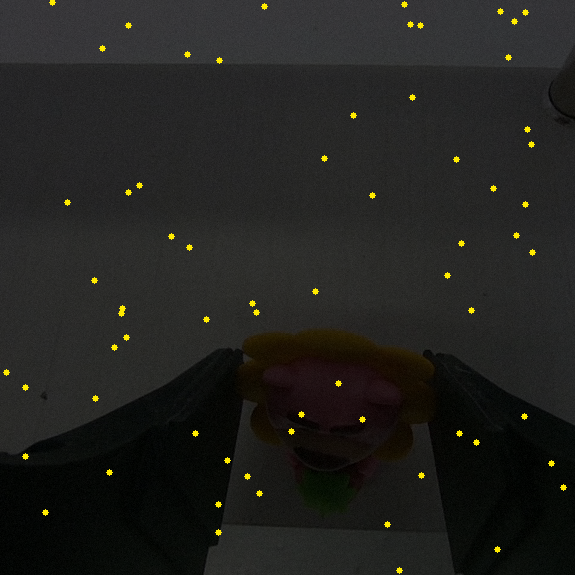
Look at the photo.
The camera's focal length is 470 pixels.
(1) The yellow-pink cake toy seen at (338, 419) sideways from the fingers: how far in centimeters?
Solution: Right 0.3 cm
